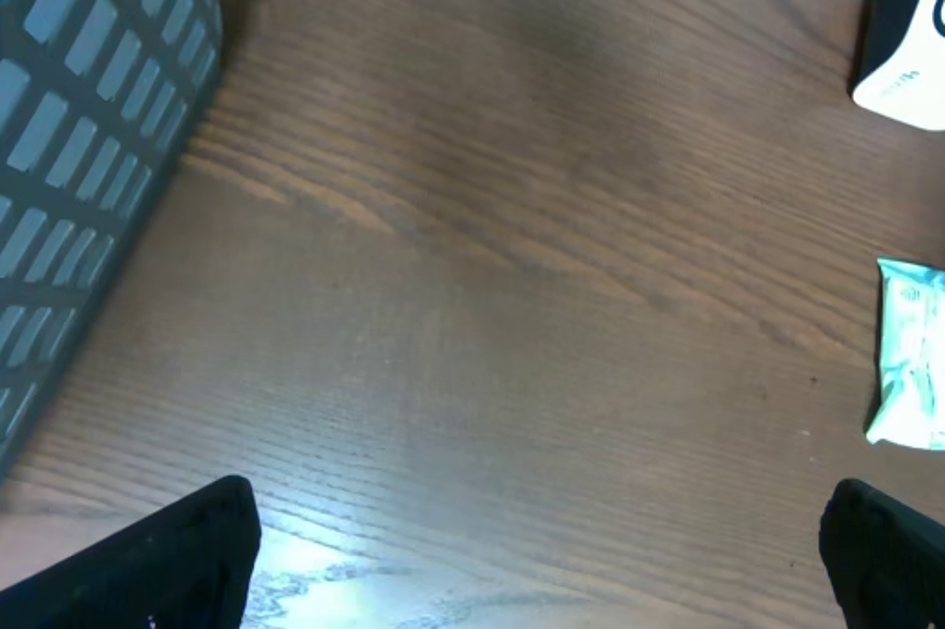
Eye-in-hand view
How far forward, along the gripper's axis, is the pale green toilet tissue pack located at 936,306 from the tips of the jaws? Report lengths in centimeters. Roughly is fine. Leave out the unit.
31
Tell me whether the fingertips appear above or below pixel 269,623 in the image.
above
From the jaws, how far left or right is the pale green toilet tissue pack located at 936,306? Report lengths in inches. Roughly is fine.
11 right
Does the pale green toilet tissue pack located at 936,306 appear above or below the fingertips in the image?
above
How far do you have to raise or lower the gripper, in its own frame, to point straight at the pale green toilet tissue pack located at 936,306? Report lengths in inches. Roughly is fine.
5 down
